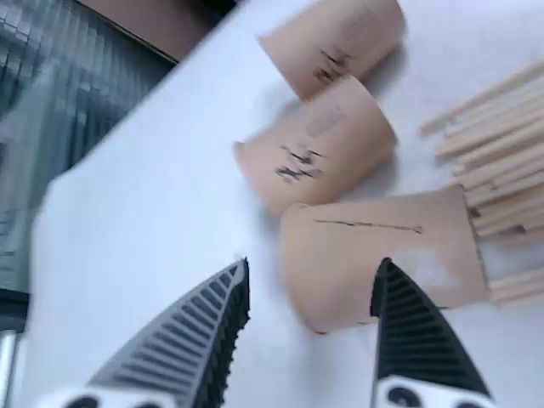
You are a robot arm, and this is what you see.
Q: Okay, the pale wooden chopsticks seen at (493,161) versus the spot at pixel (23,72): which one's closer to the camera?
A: pale wooden chopsticks seen at (493,161)
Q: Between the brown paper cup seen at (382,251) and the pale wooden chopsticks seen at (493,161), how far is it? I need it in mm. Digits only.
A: 90
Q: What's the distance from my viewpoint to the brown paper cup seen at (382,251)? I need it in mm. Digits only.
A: 169
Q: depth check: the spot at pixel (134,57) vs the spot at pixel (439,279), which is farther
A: spot at pixel (134,57)
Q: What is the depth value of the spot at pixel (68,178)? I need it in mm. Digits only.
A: 622
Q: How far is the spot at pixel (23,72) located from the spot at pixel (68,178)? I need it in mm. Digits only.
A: 395
